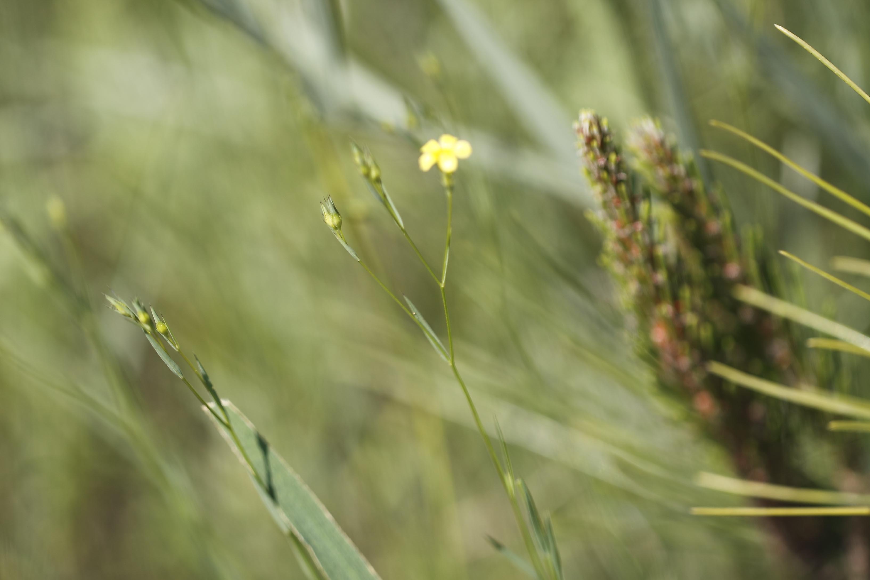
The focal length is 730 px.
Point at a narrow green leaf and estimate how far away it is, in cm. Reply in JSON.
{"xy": [534, 517], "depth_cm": 13.0}
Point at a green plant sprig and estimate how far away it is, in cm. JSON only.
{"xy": [156, 342], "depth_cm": 12.6}
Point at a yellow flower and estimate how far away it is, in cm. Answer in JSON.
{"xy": [444, 153], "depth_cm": 13.1}
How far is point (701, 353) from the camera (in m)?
0.157
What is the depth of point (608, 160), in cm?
13.6
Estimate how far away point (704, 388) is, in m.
0.160
